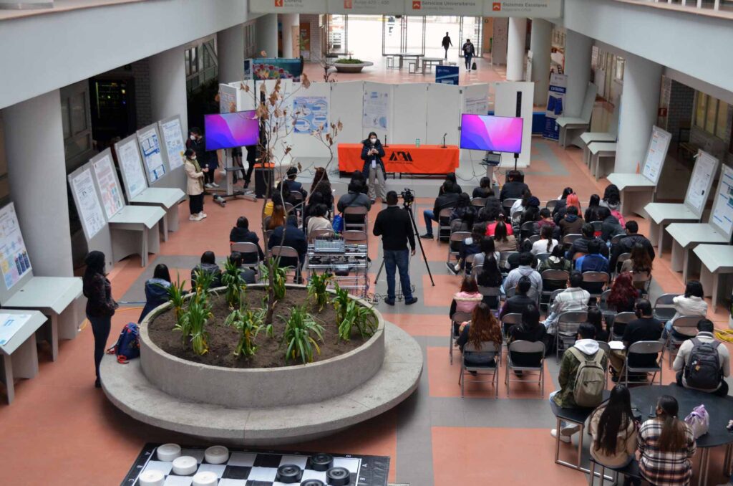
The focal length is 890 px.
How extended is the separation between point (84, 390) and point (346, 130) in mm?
12830

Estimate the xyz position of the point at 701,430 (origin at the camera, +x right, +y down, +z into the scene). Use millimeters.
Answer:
(3044, 1703, 8133)

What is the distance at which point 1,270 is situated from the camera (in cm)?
1062

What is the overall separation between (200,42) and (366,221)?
1408 centimetres

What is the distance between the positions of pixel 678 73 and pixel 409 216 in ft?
27.1

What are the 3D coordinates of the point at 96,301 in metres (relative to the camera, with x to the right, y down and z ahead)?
(-2.96, 0.64, 9.84)

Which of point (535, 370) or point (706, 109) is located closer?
point (535, 370)

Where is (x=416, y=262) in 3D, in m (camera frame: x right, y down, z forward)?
(0.84, 0.33, 15.06)

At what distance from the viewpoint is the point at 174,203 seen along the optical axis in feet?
51.1

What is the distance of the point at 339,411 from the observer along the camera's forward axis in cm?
902

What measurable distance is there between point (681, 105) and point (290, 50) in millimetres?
17962

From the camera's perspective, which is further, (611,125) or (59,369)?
(611,125)

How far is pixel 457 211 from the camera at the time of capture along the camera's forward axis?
15.0 m

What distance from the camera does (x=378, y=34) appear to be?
57969 millimetres

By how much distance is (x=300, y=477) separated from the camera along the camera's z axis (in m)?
8.39

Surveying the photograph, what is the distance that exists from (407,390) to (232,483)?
2.26 metres

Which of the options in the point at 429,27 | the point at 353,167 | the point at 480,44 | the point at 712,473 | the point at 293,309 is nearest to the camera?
the point at 712,473

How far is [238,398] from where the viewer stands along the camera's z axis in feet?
29.6

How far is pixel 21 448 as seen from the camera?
903cm

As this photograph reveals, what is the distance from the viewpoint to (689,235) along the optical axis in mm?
13977

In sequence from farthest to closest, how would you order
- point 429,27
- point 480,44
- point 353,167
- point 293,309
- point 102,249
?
point 429,27 → point 480,44 → point 353,167 → point 102,249 → point 293,309

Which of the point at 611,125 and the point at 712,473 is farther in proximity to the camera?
the point at 611,125

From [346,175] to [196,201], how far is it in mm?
4595
